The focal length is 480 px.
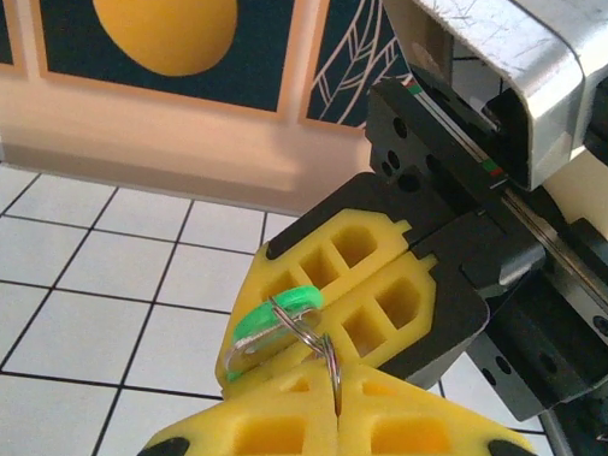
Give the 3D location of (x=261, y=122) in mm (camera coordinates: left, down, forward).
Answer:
(60, -152, 681)

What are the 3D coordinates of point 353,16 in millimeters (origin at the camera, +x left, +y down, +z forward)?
(-63, -269, 593)

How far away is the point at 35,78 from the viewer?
64.9cm

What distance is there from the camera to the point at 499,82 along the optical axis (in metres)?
0.078

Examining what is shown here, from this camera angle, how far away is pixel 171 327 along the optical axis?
480 millimetres

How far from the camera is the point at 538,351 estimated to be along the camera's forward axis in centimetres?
13.5

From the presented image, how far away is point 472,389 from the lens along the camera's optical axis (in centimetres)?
48.3

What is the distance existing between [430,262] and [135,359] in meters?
0.391

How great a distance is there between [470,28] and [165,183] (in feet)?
2.323

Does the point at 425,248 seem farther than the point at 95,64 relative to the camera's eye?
No

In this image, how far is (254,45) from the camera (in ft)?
2.029

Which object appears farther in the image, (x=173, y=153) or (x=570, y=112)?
(x=173, y=153)

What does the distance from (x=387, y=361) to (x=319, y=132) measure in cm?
60.0

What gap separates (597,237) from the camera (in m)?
0.118

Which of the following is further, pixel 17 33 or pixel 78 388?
pixel 17 33

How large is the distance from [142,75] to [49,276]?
0.967 feet

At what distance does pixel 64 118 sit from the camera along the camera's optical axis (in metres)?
0.682
